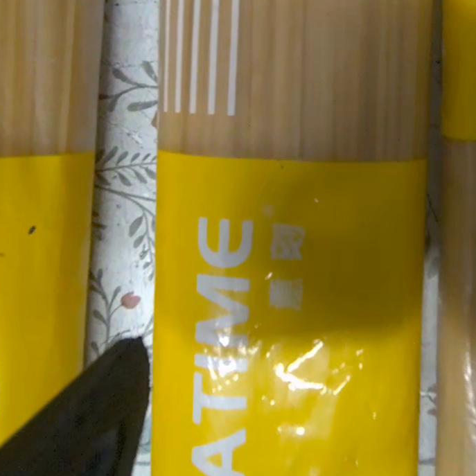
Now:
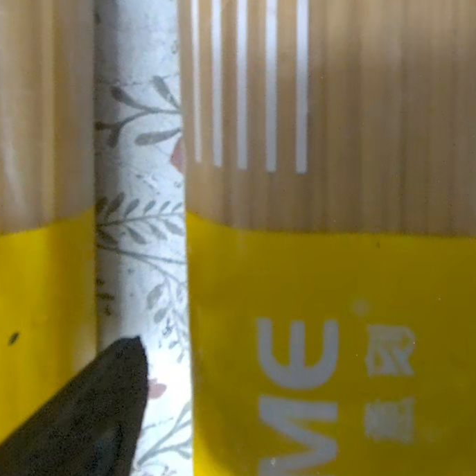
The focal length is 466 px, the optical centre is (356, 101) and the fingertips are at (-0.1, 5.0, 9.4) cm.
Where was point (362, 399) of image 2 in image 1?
[267, 277]
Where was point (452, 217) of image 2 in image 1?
[334, 148]
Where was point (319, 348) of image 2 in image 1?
[239, 239]
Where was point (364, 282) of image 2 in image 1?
[271, 193]
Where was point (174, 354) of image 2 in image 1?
[146, 273]
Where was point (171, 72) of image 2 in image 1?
[155, 56]
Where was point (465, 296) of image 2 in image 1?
[340, 202]
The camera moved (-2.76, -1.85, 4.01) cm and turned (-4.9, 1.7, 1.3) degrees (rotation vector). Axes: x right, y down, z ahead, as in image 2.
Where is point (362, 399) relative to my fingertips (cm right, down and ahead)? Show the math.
Match in image 1: (267, 277)
Lens distortion: small
With the camera's turn undone = (267, 277) rotated by (4.9, -1.7, -1.3) degrees = (259, 236)
Parallax in y = 236 − 399 = -163 px
Pixels from centre = 236 − 101 = 135 px
Depth = (focal length × move down − pixels from centre × move ahead) / parallax = (466 × (-1.85) − 135 × 4.01) / (-163) = (-862.1 − 541.35) / (-163) = -1403.45 / (-163) = 8.6 cm
Right of the camera ≈ 0.1 cm
Down from the camera ≈ 5.2 cm
From the fingertips = (right, down, depth) − fingertips = (0.1, 5.2, 8.6) − (-0.1, 5.0, 9.4) = (0.2, 0.2, -0.8) cm
Between the fingers? yes
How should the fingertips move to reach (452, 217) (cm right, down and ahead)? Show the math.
Match in image 1: (334, 148)
Lens distortion: small
With the camera's turn undone = (334, 148) rotated by (4.9, -1.7, -1.3) degrees = (321, 109)
Parallax in x = 321 − 452 = -131 px
Pixels from centre = 321 − 356 = -35 px
Depth = (focal length × move right − pixels from centre × move ahead) / parallax = (466 × (-2.76) − (-35) × 4.01) / (-131) = (-1286.16 − (-140.35)) / (-131) = -1145.81 / (-131) = 8.7 cm
Right of the camera = (x − centre x) × depth / focal length = (452 − 356) × 8.7 / 466 = 1.8 cm
Down from the camera = (y − centre y) × depth / focal length = (217 − 101) × 8.7 / 466 = 2.2 cm
From the fingertips = (right, down, depth) − fingertips = (1.8, 2.2, 8.7) − (-0.1, 5.0, 9.4) = (1.9, -2.8, -0.7) cm
Between the fingers? no
